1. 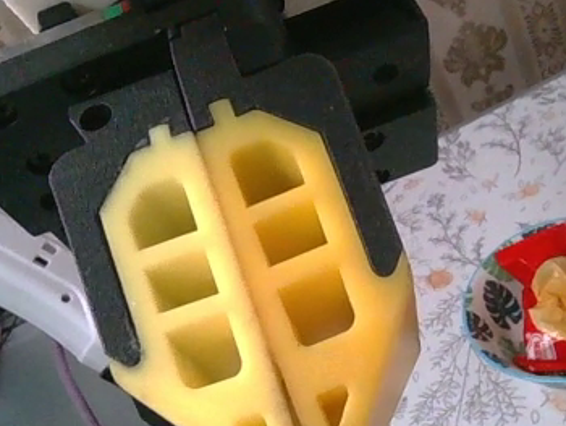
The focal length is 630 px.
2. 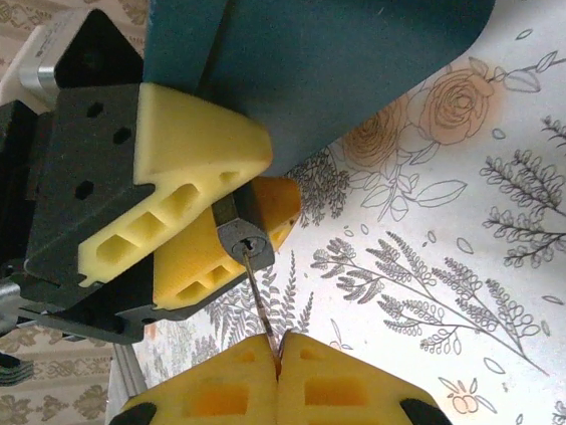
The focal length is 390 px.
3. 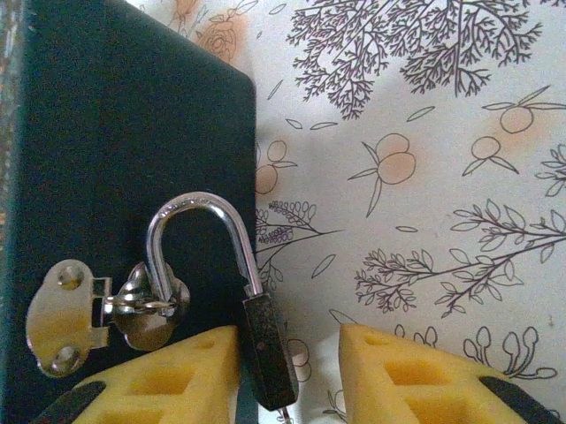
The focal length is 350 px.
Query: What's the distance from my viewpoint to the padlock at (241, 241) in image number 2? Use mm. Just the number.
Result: 117
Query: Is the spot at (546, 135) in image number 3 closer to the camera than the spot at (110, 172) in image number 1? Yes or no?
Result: Yes.
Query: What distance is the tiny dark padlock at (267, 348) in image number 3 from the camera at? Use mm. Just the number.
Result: 90
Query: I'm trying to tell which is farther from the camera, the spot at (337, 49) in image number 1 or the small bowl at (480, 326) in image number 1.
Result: small bowl at (480, 326) in image number 1
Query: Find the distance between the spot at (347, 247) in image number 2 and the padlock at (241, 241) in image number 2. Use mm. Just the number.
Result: 76
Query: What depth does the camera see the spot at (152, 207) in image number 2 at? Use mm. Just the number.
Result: 101
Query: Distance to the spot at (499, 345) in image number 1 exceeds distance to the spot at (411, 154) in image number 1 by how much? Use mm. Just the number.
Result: 226
